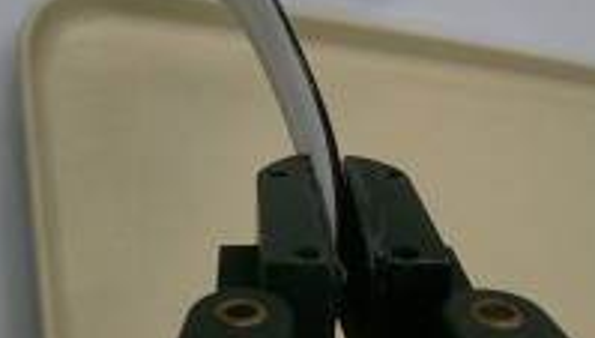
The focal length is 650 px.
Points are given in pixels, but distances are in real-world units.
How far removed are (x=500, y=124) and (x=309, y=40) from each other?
98 millimetres

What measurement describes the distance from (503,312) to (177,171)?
0.132 metres

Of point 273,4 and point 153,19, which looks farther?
point 153,19

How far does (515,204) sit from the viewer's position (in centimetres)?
26.8

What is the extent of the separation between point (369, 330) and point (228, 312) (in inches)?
0.76

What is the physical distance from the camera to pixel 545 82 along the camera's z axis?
0.325 m

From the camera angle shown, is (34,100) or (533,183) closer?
(34,100)

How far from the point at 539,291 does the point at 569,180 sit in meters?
0.068

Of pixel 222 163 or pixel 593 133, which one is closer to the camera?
pixel 222 163

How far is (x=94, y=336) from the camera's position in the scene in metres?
0.157

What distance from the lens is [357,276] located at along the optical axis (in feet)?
0.291

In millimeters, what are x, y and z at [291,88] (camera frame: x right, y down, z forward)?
(-1, -13, 106)

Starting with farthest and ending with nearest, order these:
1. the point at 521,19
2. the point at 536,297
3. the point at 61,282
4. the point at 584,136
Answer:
the point at 521,19, the point at 584,136, the point at 536,297, the point at 61,282

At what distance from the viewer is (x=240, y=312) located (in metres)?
0.075

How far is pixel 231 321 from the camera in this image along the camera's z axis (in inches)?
2.82

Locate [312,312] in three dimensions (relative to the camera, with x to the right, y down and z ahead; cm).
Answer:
(0.2, 1.8, 8.1)

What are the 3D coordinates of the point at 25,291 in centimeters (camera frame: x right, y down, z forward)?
(-6.8, 3.1, 15.7)

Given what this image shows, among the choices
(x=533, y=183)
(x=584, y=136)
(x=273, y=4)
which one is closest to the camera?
(x=273, y=4)

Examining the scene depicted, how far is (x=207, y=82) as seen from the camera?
8.53 inches

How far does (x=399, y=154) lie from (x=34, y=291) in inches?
5.57

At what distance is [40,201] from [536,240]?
0.194 m

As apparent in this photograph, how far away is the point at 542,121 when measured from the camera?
0.308m

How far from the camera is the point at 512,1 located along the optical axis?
1.186 ft
